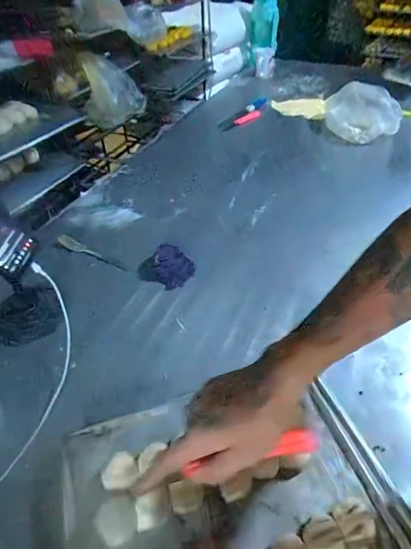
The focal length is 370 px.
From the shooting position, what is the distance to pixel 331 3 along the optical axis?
2.034m

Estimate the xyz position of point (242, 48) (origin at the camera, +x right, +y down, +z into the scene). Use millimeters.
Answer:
(146, -893, 1467)

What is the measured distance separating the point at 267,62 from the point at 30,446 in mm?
1484

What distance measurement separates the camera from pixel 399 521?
0.401 m

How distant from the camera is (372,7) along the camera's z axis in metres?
2.066

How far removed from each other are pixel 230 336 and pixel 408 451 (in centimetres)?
28.6

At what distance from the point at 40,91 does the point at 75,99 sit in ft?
0.344

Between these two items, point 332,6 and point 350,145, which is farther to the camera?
point 332,6

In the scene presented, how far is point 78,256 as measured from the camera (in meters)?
0.718

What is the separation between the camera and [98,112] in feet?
2.803

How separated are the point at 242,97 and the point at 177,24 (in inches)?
16.73

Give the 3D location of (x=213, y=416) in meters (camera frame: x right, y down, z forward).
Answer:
(0.008, 0.130, 0.339)

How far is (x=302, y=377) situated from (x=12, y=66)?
67.6 cm

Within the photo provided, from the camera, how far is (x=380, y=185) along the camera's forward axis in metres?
1.028

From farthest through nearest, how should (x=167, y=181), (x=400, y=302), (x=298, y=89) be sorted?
(x=298, y=89)
(x=167, y=181)
(x=400, y=302)

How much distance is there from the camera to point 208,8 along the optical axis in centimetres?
114.0

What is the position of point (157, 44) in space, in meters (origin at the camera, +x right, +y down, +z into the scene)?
(-0.127, -0.604, 0.972)

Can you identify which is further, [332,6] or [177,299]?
[332,6]

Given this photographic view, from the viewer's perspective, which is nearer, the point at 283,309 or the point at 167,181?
the point at 283,309

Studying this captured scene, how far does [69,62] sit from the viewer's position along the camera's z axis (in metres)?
0.742

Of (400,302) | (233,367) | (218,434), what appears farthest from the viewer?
(233,367)

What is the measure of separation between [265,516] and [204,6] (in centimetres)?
127.1

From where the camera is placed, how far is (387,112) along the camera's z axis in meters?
1.027
